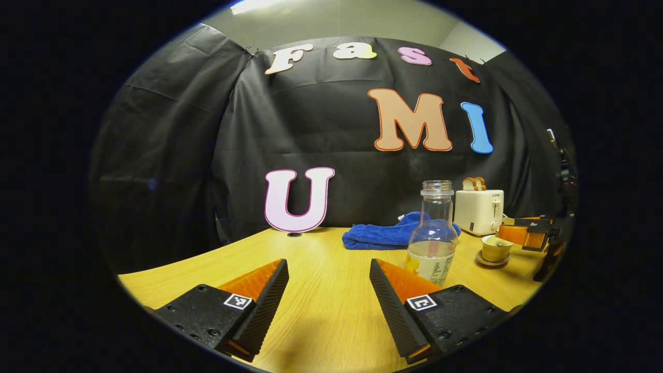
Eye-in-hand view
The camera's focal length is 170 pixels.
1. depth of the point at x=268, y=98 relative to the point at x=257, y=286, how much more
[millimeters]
The point at x=268, y=98 sits 551mm further back.
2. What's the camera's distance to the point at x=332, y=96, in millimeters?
Around 605mm.
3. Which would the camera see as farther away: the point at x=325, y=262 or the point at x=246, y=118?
The point at x=246, y=118 is farther.
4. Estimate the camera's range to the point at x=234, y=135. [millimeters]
It's roughly 616mm from the lens.
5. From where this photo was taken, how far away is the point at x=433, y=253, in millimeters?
Close to 151mm.
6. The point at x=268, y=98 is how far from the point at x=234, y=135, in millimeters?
My estimate is 256mm.
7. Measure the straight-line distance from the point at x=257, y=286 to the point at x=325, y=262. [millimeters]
Around 259mm.
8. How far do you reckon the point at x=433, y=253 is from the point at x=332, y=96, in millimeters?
About 708mm apart.
